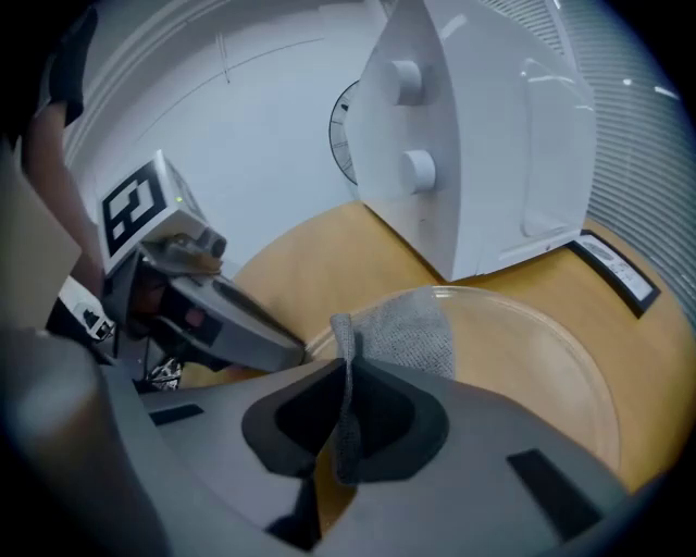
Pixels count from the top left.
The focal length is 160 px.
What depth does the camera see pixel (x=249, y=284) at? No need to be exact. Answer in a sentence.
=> It's roughly 0.28 m from the lens.
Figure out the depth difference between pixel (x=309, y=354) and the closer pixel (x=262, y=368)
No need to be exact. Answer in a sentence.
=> That's about 0.04 m.
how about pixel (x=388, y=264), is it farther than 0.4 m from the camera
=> No.
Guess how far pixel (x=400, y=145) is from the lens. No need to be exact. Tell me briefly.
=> 0.14 m from the camera.
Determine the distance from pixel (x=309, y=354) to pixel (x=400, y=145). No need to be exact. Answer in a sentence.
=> That's roughly 0.22 m.
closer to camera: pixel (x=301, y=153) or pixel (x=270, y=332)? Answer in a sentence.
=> It's pixel (x=270, y=332).
